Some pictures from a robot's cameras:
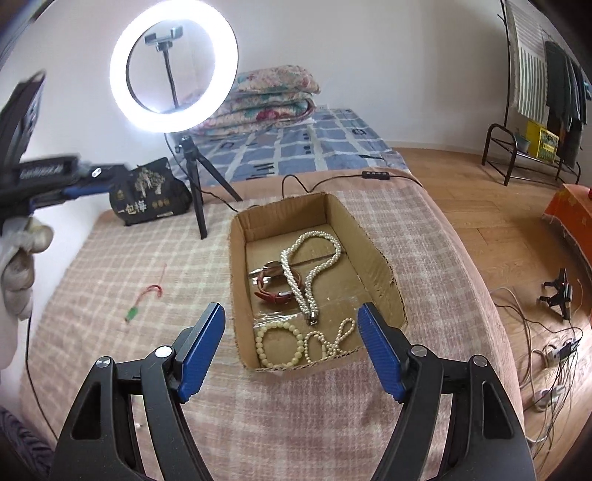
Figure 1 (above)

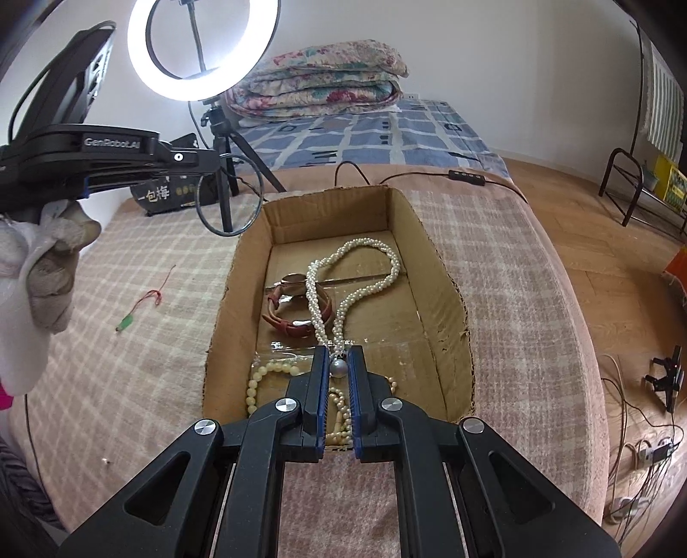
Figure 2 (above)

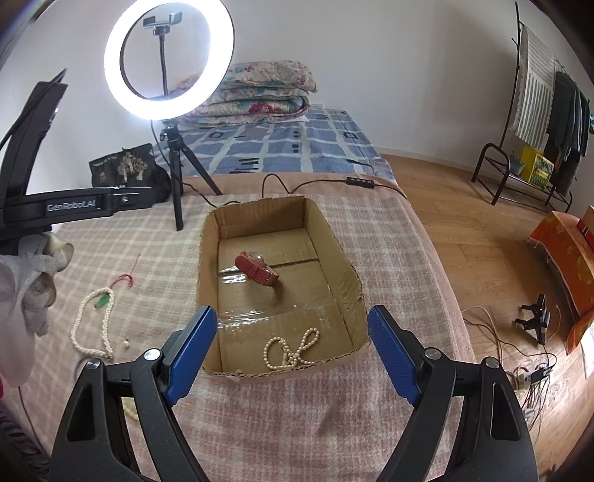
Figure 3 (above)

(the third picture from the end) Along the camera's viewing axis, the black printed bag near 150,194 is 477 millimeters out.
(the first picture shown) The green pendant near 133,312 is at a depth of 311 millimeters.
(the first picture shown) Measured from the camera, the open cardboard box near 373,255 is 269 millimeters away.
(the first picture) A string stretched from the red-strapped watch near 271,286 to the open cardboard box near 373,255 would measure 144 millimeters.
